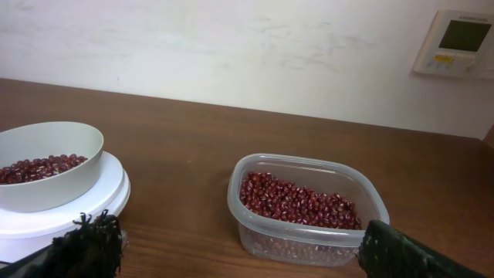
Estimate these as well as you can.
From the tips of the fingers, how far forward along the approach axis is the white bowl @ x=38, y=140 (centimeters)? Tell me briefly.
20.2 cm or so.
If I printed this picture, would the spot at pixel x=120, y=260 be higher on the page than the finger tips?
No.
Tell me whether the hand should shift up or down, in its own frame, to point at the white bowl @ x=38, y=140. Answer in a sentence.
Shift down.
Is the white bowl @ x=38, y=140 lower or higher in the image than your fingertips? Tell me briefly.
The white bowl @ x=38, y=140 is higher in the image.
